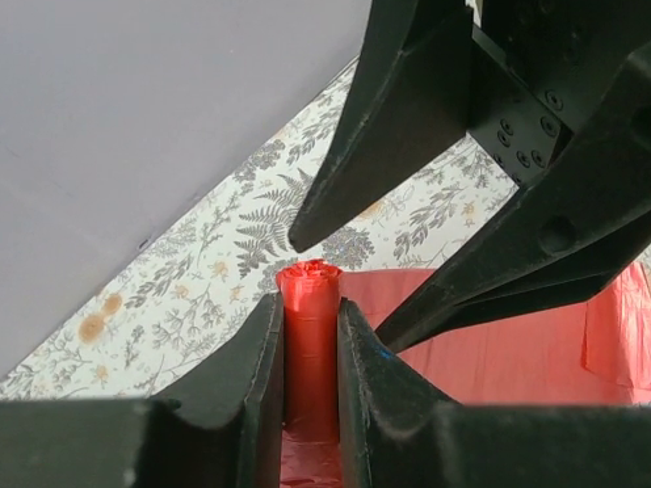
What's the distance from my viewpoint to the spot at <134, 395> (cm)? Round it.
Answer:
I'd estimate 59 centimetres.
From where this photo was taken, how far away is the spot at <59, 322> (cm)? Round it.
Answer:
About 68 centimetres.
What's the z-distance of the spot at <125, 323> from the camera (cm)? Round it.
Answer:
65 centimetres from the camera.
depth of the spot at <403, 207> relative to the spot at <309, 198>, how much more
(Unit: cm) Round it.
Answer:
40 centimetres.
Let me know the depth of the spot at <306, 436>. (Unit: cm) Round it.
Answer:
13 centimetres from the camera.
How much distance separates the camera from the spot at <289, 378> (cm)? Round it.
Answer:
It's about 13 centimetres away.
Taking depth into account, what's the distance between the spot at <125, 323> and the spot at <289, 378> (cm)? Round it.
Answer:
58 centimetres or so.
If you measured straight from the spot at <306, 436> to the spot at <309, 198> with a ruler, what would you get (cm)? Round it.
Answer:
Close to 8 centimetres.
